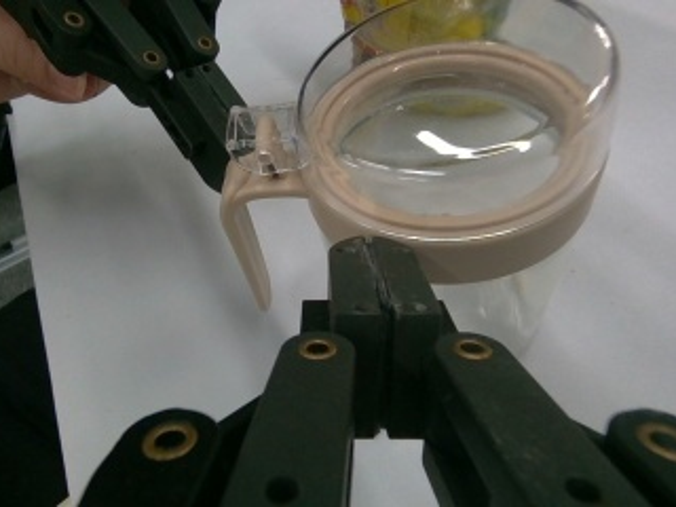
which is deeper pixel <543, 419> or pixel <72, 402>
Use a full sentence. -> When pixel <543, 419> and pixel <72, 402> are compared by camera distance, the farther is pixel <72, 402>.
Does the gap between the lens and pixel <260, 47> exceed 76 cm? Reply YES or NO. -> NO
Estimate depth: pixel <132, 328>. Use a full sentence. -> The picture puts pixel <132, 328> at a depth of 21.6 cm.
